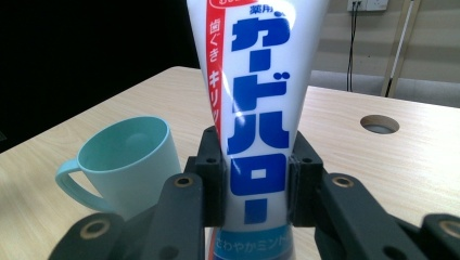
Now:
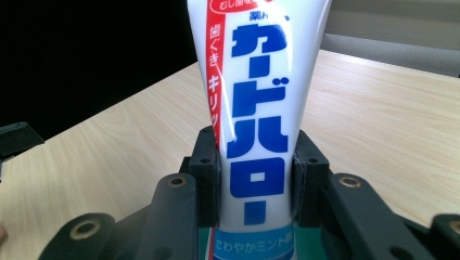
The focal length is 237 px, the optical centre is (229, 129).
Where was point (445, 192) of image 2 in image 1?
hidden
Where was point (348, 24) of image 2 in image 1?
hidden
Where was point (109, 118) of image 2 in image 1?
[53, 134]
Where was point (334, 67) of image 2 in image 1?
hidden
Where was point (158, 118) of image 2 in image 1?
[97, 129]
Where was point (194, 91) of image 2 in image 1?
[127, 108]
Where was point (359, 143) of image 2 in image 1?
hidden
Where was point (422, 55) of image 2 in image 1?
[323, 78]
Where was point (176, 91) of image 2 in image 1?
[112, 110]
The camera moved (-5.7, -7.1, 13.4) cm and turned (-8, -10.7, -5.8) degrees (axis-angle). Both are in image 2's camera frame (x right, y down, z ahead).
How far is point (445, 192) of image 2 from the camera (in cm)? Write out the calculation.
Same point in image 1: hidden, so can't triangulate
Depth ~ 19.7 cm
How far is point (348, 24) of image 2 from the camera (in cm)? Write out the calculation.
Same point in image 1: hidden, so can't triangulate
Depth ~ 126.5 cm
